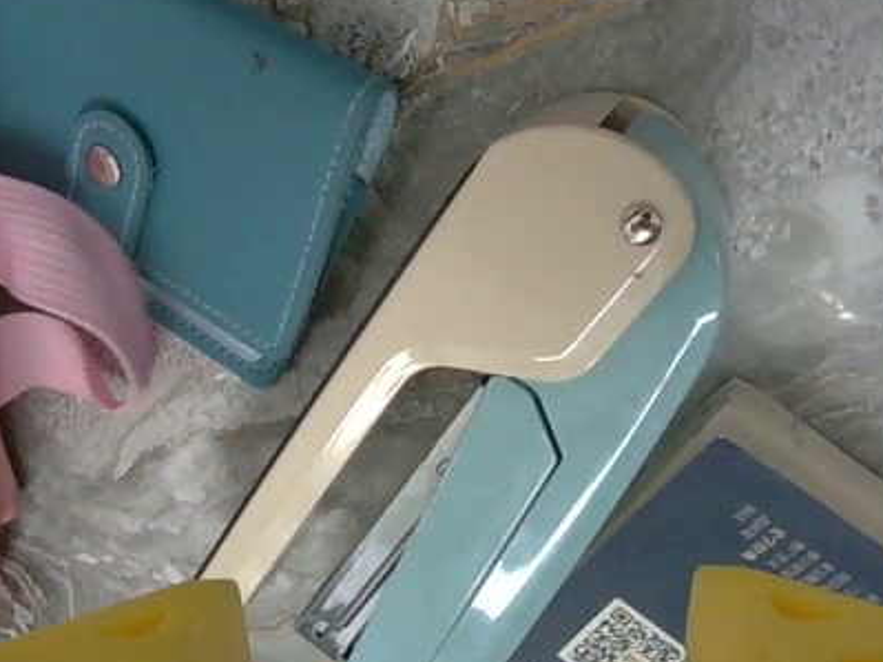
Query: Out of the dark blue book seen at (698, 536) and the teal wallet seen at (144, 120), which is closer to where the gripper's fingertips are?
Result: dark blue book
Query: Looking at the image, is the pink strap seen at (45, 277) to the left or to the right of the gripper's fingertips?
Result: left
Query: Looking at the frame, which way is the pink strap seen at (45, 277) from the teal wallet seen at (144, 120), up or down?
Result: down
